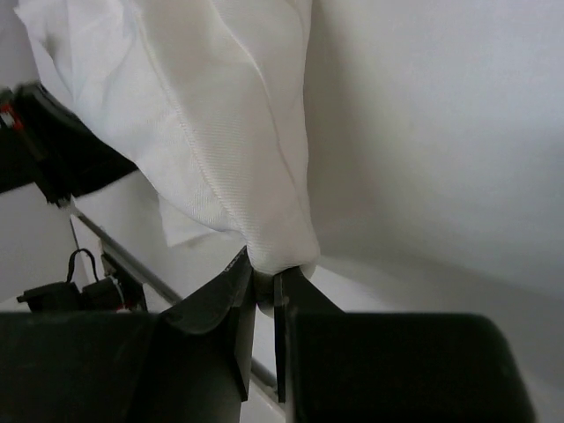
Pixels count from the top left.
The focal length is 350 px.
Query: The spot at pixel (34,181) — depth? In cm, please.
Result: 30.8 cm.
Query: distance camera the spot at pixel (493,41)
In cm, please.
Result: 12.7 cm.
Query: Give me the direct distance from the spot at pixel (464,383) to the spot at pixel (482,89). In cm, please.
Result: 13.6 cm.
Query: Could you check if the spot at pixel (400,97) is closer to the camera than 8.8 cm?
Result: No.
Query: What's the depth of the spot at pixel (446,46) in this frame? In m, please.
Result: 0.138 m.
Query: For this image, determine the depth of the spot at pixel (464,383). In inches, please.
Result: 1.2 in.
